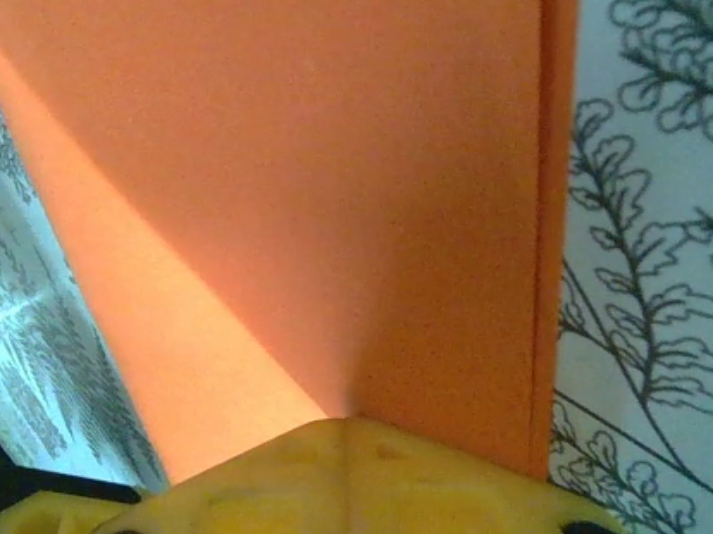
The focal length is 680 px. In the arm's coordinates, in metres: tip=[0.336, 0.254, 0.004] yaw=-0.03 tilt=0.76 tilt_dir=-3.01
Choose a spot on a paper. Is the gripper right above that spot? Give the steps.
Paper: pixel (291, 73)
Where the gripper would land: (358, 445)
Gap right in the picture ~ -0.008 m
Gap up in the picture ~ 0.054 m
Picture right, in the arm's axes = (cos(yaw), sin(yaw)) = (cos(-0.03), sin(-0.03)) = (1.000, -0.030)
Picture up, in the arm's axes = (-sin(yaw), cos(yaw)) = (0.030, 1.000)
Move = gap right * picture right + gap up * picture up = -0.008 * (1.000, -0.030) + 0.054 * (0.030, 1.000) = (-0.006, 0.054) m
Target = tip + move = (0.336, 0.254) + (-0.006, 0.054) = (0.330, 0.308) m
Distance to move = sqrt((-0.006)**2 + 0.054**2) = 0.054 m
Lined up (within 0.02 m)? 0.054 >= 0.02, so no
